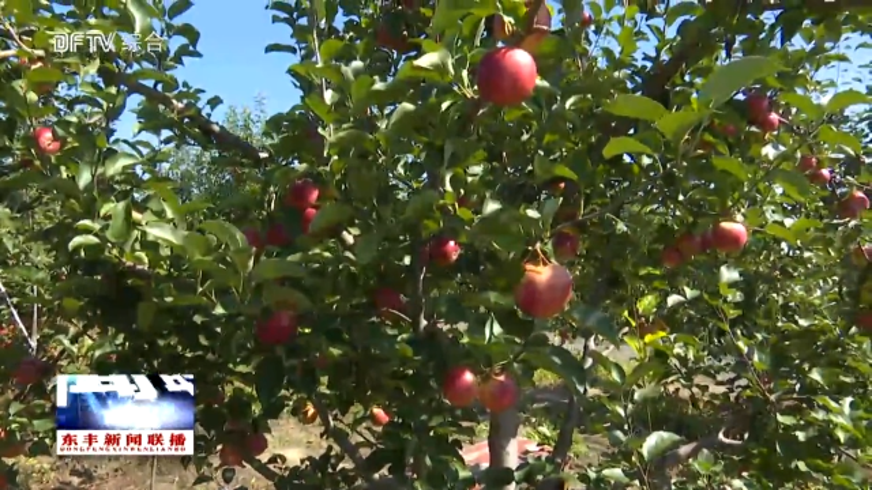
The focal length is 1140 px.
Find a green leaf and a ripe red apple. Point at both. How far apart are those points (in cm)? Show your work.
Green leaf: pixel (735, 78), depth ≈ 129.3 cm
Ripe red apple: pixel (507, 76), depth ≈ 139.9 cm
Offset in the image plane ≈ 25.2 cm
Depth offset = 139.9 − 129.3 = 10.6 cm
Straight-line distance = √(offset in the image plane² + depth offset²) = √(25.2² + 10.6²) = 27.3 cm
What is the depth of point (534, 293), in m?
1.475
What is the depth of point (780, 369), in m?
1.940
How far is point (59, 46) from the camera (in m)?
1.685
